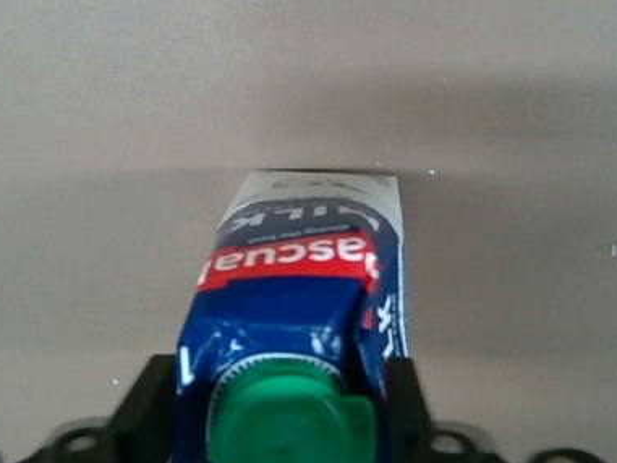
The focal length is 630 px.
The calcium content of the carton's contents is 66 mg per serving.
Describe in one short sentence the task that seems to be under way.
A gripper seems to be grasping a milk carton.

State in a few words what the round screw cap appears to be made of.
Green plastic

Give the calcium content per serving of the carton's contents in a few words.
66 mg per serving

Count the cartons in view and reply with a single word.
One

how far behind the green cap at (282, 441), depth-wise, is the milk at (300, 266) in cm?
2 cm

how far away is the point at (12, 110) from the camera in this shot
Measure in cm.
32 cm

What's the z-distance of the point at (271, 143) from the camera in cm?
32 cm

